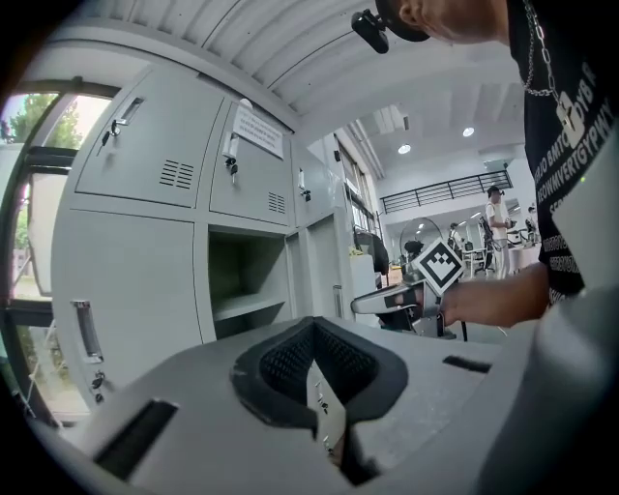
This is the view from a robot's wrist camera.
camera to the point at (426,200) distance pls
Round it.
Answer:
Depth: 5.0m.
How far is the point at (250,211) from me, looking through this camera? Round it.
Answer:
The depth is 0.4m.
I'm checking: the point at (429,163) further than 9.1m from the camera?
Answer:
No.
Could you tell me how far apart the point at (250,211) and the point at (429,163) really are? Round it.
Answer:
Approximately 7.5m.
